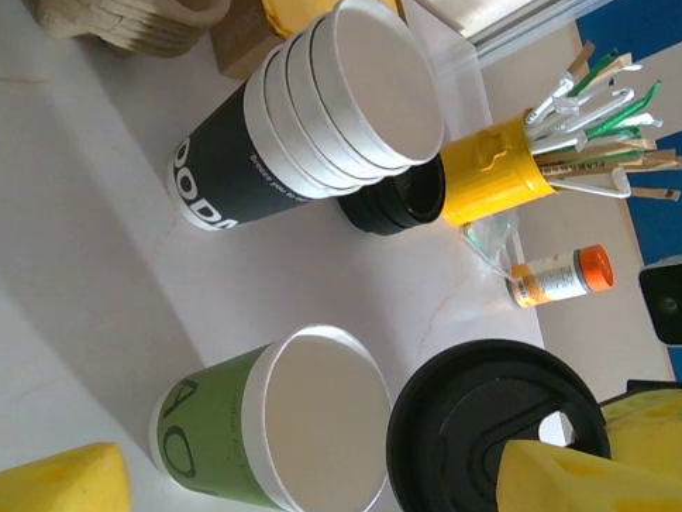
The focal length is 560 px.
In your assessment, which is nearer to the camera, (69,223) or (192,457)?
(192,457)

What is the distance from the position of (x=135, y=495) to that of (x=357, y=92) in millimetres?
230

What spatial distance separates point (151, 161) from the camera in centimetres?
34.3

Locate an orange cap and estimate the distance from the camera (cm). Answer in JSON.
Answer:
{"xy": [596, 268], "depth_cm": 64.1}

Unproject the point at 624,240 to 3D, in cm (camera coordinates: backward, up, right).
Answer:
(-74.1, 2.0, 36.7)

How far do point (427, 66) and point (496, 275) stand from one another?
42.4 cm

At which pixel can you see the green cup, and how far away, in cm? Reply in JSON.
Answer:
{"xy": [221, 437], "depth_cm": 23.7}

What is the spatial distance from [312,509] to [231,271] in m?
0.182

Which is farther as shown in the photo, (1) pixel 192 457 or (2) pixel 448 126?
(2) pixel 448 126

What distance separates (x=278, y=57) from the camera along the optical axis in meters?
0.273

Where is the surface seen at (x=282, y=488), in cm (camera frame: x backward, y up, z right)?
(-21.6, -9.2, -2.3)

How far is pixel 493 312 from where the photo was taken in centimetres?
65.1

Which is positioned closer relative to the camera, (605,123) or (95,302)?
(95,302)

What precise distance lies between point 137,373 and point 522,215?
66.4cm

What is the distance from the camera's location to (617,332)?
735mm

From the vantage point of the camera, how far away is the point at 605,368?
74.0 centimetres

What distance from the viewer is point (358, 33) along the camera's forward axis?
26.3 centimetres

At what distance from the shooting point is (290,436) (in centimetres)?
23.8

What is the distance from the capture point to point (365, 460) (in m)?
0.262
